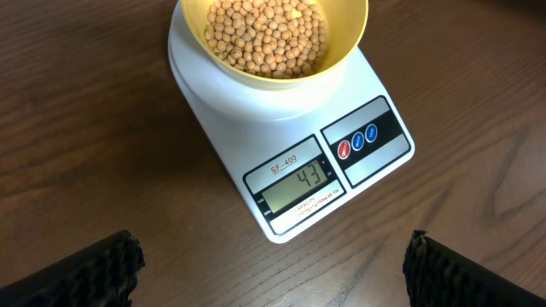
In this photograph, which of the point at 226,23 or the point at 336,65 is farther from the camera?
the point at 226,23

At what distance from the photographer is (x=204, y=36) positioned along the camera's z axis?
0.195 m

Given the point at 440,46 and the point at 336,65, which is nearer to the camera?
the point at 336,65

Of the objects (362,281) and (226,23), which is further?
(362,281)

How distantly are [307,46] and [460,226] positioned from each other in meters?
0.212

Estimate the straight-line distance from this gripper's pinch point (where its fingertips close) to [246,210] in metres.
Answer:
0.136

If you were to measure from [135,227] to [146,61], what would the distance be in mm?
139

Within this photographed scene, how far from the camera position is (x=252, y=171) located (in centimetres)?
21.2

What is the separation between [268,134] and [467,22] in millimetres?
258

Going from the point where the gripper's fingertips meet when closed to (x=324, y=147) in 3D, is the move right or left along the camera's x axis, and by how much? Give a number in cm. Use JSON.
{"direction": "right", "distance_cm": 4.1}

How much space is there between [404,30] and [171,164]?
10.33 inches

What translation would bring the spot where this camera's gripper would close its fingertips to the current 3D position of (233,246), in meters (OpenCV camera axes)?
(-0.033, 0.040, 0.127)

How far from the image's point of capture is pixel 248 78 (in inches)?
6.58

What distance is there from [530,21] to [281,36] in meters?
0.304

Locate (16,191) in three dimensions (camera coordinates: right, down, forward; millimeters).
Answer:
(-196, 29, 208)

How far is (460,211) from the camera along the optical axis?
0.254m

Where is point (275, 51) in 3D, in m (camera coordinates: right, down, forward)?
(0.000, -0.074, 0.199)

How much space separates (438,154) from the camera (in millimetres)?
262

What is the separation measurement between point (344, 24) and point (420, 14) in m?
0.146

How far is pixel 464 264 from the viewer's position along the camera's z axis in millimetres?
71

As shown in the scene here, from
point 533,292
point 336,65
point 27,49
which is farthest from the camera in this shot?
point 533,292

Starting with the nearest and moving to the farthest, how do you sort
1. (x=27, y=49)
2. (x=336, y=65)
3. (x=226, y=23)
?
(x=336, y=65) → (x=226, y=23) → (x=27, y=49)

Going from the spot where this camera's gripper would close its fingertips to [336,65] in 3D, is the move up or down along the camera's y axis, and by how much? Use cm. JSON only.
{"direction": "up", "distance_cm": 8.7}

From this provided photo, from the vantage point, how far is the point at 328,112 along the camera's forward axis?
22.8 centimetres

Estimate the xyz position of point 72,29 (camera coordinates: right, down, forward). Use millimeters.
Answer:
(-174, -107, 235)

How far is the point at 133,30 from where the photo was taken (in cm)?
24.3

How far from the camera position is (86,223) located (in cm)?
21.0
